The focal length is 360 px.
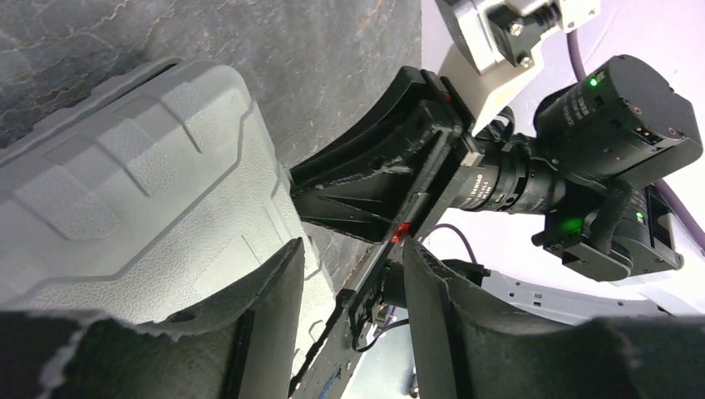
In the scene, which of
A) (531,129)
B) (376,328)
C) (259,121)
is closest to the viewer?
(259,121)

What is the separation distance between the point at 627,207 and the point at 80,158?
0.301 meters

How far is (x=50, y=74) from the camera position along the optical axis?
0.456 ft

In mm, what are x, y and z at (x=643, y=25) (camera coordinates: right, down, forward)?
(411, -254, 515)

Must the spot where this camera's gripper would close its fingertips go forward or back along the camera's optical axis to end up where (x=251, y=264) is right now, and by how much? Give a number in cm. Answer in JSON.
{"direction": "forward", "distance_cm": 3.1}

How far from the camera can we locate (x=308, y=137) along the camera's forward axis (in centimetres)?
31.5

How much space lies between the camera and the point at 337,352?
43.3 centimetres

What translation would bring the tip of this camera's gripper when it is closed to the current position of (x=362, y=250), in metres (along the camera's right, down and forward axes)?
(0.007, 0.046, 0.319)

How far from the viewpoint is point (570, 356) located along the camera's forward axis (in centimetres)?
3.9

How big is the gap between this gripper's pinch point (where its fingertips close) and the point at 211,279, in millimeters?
66

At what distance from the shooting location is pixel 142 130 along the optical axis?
4.83 inches

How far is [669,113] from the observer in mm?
184

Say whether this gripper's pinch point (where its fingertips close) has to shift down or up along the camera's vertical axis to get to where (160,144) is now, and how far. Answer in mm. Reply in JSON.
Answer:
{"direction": "up", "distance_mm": 38}

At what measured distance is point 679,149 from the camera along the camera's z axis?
7.45 inches

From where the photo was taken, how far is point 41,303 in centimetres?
10.3

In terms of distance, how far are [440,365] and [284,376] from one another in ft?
0.156

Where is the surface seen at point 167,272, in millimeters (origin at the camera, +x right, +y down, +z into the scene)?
(-73, 27, 138)

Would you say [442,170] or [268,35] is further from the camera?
[268,35]

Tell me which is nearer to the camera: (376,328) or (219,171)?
(219,171)

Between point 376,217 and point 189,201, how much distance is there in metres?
0.123

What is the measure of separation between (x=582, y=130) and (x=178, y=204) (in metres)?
0.207

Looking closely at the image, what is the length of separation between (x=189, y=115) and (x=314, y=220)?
0.118 metres

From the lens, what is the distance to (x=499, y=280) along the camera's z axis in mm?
464

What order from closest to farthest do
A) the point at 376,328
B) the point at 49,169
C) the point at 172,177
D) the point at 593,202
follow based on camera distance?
the point at 49,169
the point at 172,177
the point at 593,202
the point at 376,328

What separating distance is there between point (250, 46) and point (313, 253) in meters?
0.142

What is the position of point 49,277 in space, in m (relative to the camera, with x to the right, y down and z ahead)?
(-0.090, 0.022, 0.104)

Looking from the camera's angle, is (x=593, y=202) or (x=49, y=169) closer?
(x=49, y=169)
